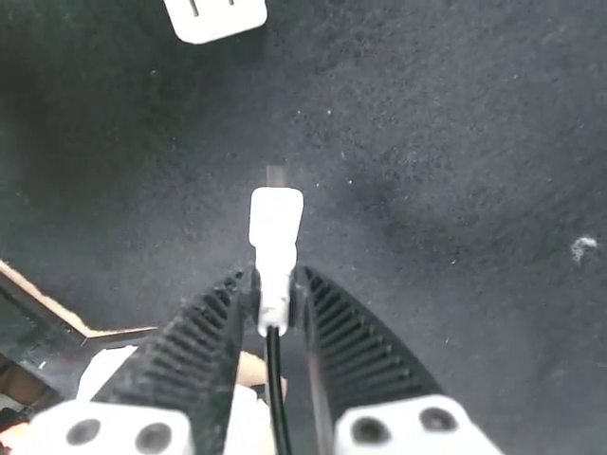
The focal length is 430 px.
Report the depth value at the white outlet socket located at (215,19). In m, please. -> 0.153 metres
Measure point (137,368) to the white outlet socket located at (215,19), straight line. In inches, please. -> 4.8 inches
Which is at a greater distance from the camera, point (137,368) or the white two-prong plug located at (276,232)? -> The white two-prong plug located at (276,232)
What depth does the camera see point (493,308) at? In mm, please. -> 202 millimetres
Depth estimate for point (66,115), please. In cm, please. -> 16.8 centimetres
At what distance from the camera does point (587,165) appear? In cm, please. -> 17.3 centimetres
